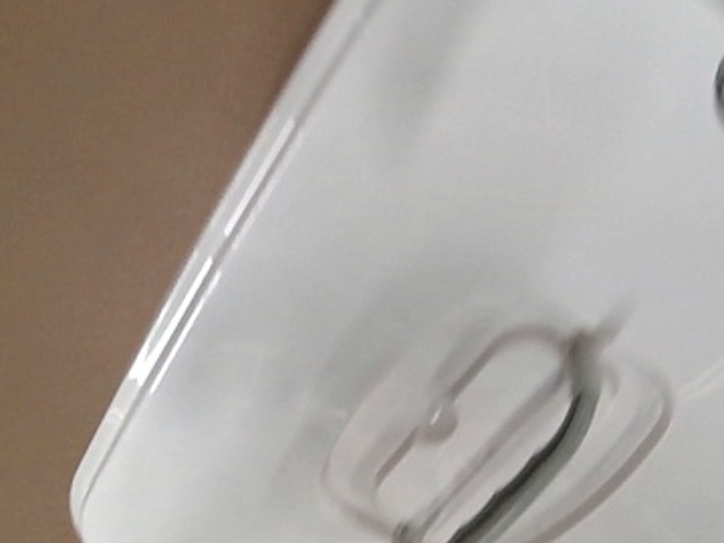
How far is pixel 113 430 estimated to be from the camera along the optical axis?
283 millimetres

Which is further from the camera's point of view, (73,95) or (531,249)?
(73,95)

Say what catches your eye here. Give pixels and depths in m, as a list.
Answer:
- box lid [551,223]: 0.223 m

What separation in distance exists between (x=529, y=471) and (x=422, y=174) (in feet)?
0.322

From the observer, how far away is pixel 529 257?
230 millimetres

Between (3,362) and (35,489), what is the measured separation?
0.364 ft

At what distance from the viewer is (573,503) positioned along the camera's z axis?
0.923 ft

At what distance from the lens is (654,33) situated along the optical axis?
0.191 metres

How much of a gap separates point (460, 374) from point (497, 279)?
3.9cm

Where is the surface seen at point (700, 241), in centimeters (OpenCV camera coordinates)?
(9.9, -0.9, 21.9)

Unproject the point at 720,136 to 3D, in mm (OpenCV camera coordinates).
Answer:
(97, -37, 202)

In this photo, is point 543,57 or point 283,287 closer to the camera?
point 543,57

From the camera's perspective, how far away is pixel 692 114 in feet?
0.656

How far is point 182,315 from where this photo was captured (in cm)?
25.3

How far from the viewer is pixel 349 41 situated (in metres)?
0.203

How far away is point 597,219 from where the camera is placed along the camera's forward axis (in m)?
0.221

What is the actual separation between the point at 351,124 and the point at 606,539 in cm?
18.9

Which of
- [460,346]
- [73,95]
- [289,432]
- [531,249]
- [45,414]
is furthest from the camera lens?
[45,414]
